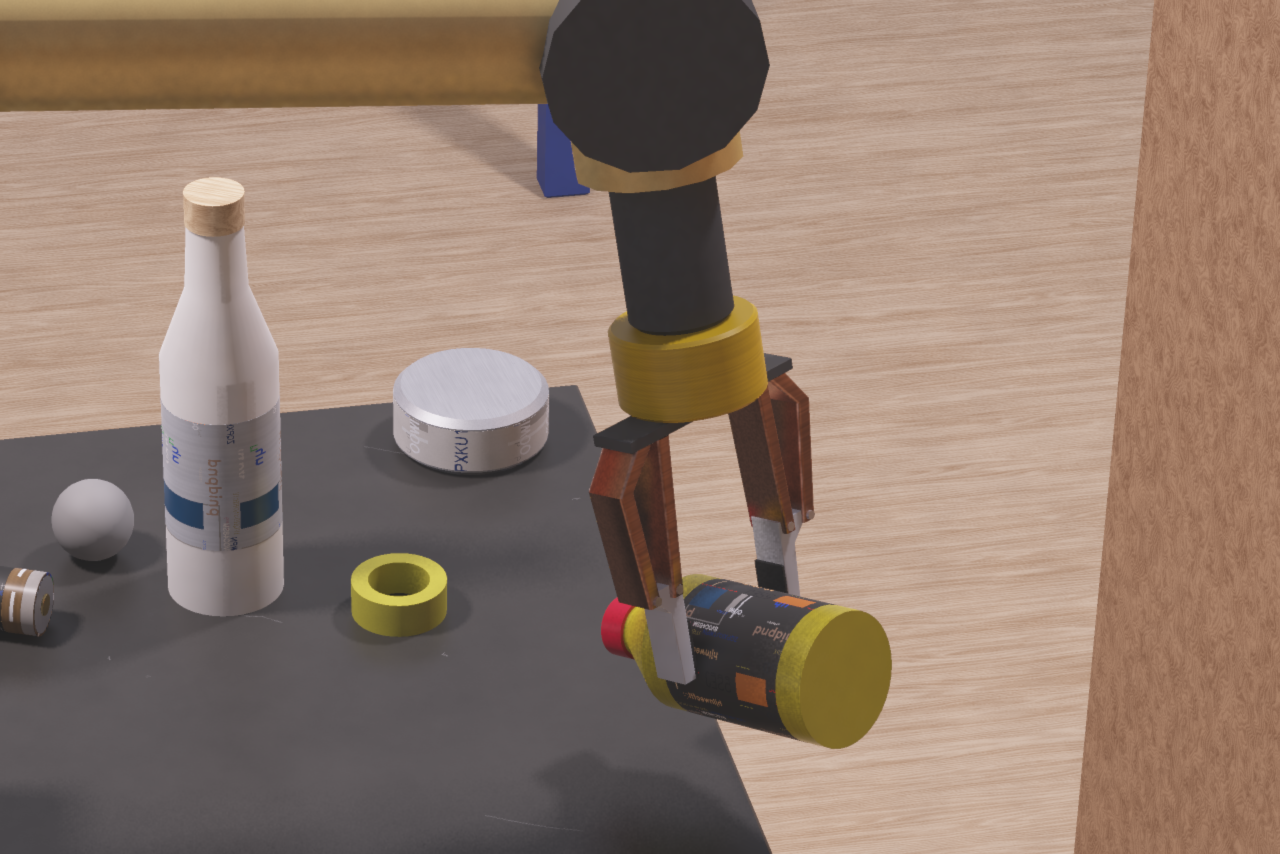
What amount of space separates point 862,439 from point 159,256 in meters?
0.728

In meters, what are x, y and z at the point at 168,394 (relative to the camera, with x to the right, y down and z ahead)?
(-0.236, -0.016, 2.162)

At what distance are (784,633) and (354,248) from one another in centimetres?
219.0

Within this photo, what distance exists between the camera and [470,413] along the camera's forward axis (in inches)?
91.59

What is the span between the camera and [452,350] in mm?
2384

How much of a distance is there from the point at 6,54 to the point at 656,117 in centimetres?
28.9

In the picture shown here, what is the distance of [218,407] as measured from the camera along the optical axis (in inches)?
84.70

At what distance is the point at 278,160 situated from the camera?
4.296m

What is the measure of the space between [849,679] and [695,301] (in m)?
0.194

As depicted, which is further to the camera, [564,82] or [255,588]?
[255,588]

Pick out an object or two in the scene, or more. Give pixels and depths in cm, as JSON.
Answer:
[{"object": "battery", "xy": [25, 600], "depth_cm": 217.7}, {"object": "bottle", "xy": [768, 661], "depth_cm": 199.8}]

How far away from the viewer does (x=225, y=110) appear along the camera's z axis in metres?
4.386

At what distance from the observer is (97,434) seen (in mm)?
2366

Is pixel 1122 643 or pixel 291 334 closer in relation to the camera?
pixel 1122 643

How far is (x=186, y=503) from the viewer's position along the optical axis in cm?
218.6

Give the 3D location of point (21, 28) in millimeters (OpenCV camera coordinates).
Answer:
(-261, -168, 1821)

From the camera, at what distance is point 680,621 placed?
6.603ft

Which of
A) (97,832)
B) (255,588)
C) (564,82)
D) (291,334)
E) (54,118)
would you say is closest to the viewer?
(564,82)
